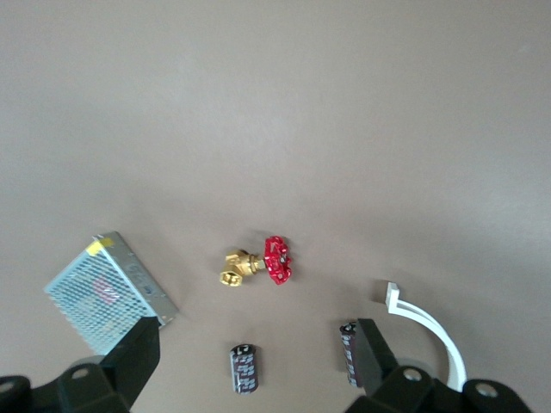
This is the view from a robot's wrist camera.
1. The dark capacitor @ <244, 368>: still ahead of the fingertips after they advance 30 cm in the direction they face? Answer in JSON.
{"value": false}
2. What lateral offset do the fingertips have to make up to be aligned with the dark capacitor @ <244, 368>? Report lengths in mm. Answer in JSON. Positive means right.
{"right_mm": -29}
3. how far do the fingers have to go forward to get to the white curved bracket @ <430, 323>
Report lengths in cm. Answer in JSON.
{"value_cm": 16.8}
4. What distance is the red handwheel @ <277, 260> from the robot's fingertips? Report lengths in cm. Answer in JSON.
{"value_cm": 17.5}
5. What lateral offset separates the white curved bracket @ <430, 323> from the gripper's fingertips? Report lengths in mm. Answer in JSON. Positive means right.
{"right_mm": 165}
